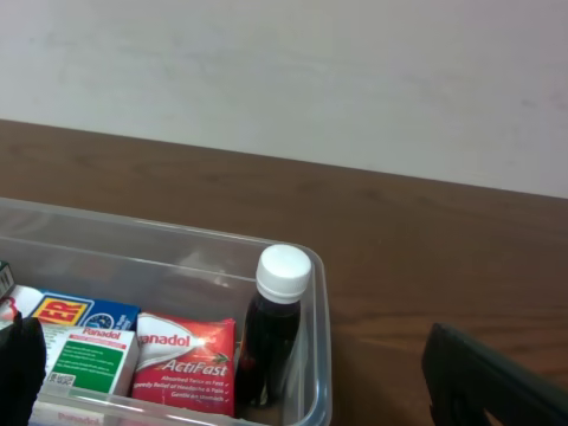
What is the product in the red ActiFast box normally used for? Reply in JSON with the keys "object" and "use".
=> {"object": "red ActiFast box", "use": "relieving headache and pain"}
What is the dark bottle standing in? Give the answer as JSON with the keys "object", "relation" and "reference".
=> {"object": "dark bottle", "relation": "in", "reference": "clear plastic container"}
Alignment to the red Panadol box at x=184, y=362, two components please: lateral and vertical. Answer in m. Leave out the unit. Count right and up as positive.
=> [-0.031, -0.111]
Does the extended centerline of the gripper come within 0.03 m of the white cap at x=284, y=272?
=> No.
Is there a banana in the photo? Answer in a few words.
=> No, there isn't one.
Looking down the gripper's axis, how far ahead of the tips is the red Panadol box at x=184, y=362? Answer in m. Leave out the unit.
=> 0.104
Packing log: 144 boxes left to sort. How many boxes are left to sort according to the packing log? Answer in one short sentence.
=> There are 144 boxes left to sort.
